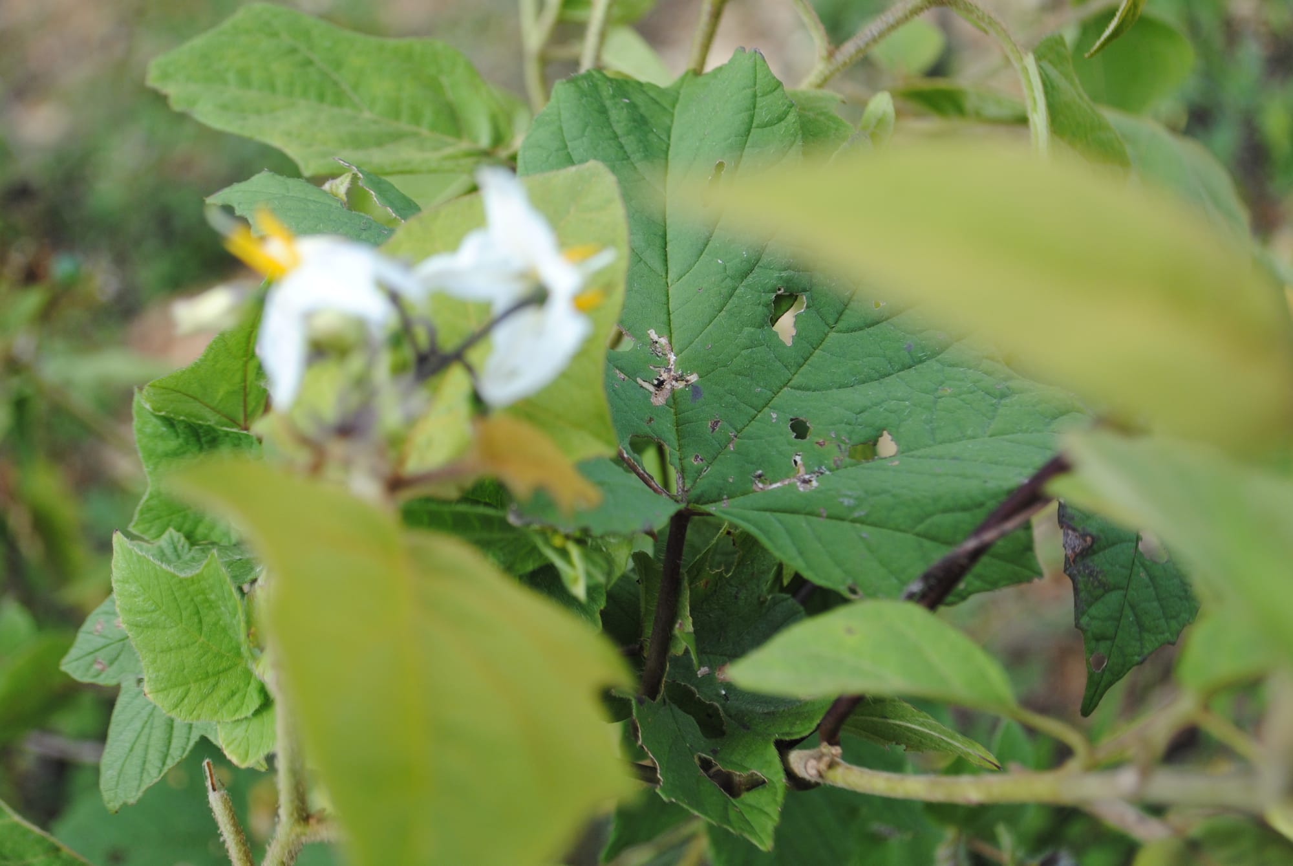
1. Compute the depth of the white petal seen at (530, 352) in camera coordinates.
15.1 cm
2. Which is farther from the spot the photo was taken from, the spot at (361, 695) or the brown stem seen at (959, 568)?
the brown stem seen at (959, 568)
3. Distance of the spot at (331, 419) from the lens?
14.8 cm
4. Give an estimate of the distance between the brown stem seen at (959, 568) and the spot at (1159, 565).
4.6 cm
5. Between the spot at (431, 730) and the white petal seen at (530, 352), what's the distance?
4.7 cm
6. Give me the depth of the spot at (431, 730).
12.3 cm
